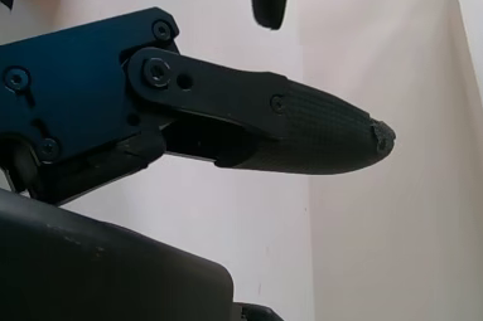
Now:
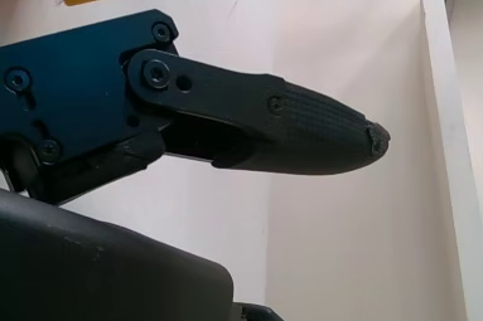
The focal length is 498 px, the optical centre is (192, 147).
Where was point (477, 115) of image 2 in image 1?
out of view
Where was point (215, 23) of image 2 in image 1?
[243, 2]
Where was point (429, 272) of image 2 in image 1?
[475, 239]
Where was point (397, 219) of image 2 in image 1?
[439, 188]
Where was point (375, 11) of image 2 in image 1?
out of view
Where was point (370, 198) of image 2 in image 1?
[408, 168]
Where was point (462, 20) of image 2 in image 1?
out of view
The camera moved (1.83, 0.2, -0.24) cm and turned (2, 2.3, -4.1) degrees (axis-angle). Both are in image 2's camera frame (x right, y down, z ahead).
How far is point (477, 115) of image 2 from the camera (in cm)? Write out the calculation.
Same point in image 1: out of view, so can't triangulate
Estimated depth: about 69.1 cm
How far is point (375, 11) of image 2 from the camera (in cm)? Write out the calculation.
Same point in image 1: out of view, so can't triangulate
Estimated depth: about 79.0 cm
